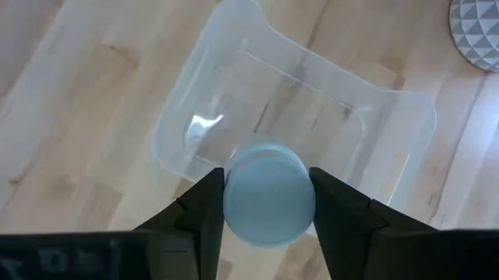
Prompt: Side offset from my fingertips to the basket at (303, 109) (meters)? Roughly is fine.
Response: right: 0.05 metres

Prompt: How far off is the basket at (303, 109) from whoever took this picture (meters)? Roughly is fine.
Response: 0.27 metres

